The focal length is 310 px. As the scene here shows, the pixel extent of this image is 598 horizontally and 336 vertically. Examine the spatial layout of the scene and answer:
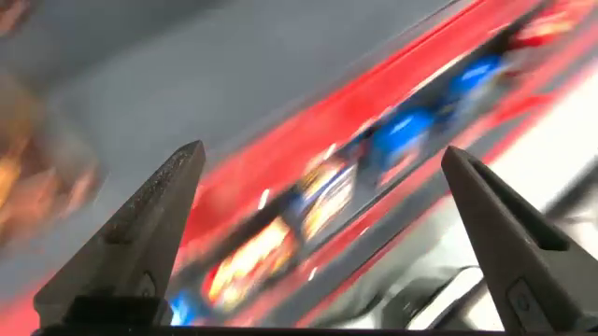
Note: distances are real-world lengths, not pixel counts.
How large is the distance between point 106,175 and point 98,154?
17 mm

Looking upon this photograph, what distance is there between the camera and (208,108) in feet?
0.669

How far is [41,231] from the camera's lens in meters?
0.165

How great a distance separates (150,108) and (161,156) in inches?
1.52

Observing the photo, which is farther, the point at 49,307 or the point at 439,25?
the point at 439,25

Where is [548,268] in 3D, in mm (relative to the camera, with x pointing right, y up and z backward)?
(58, -22, -70)

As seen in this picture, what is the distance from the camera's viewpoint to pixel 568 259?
73 millimetres

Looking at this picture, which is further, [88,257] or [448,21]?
[448,21]

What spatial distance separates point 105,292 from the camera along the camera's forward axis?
6.6 centimetres

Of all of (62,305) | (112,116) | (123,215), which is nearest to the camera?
(62,305)

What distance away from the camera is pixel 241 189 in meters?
0.197

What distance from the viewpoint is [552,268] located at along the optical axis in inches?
2.76

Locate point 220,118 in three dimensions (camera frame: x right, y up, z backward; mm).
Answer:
(-51, 35, -201)

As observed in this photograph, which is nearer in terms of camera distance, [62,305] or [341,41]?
[62,305]

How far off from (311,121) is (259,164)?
0.151ft

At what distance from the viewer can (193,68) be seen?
0.219m

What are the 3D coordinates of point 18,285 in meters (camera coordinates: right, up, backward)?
(-0.144, -0.058, -0.155)

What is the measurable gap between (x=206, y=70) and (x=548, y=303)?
21.9 centimetres

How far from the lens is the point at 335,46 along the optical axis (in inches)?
9.01

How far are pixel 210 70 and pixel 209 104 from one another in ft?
0.098

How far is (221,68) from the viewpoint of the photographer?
0.219m

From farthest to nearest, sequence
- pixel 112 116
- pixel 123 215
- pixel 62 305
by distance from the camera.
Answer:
pixel 112 116
pixel 123 215
pixel 62 305

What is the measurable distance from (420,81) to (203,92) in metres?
0.159
